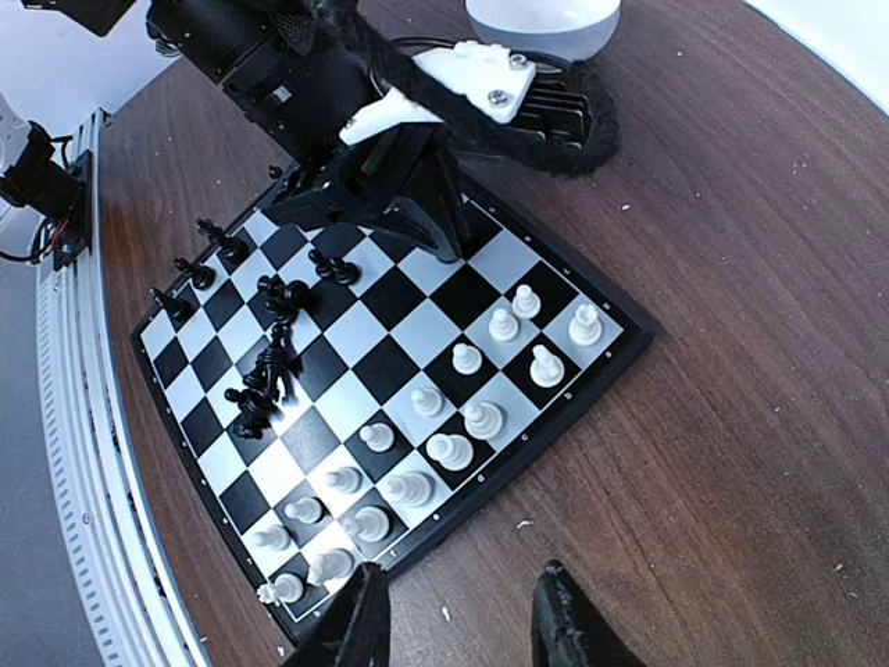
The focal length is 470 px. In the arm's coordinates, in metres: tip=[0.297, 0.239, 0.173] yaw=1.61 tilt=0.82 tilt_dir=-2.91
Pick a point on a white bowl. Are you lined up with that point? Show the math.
White bowl: at (542, 18)
Where the gripper would land if lowered vertically: (518, 539)
Offset right in the image ≈ 0.050 m
Offset up in the image ≈ 0.331 m
Image right, in the arm's axes = (cos(yaw), sin(yaw)) = (cos(1.61), sin(1.61)) = (-0.039, 0.999)
Image up, in the arm's axes = (-sin(yaw), cos(yaw)) = (-0.999, -0.039)
Move = offset right × image right + offset up × image up = 0.050 × (-0.039, 0.999) + 0.331 × (-0.999, -0.039) = (-0.333, 0.037) m
Goal = tip + move = (0.297, 0.239) + (-0.333, 0.037) = (-0.036, 0.276) m
Distance to move = √((-0.333)² + 0.037²) = 0.335 m
Lined up (within 0.02 m)? 0.335 ≥ 0.02, so no
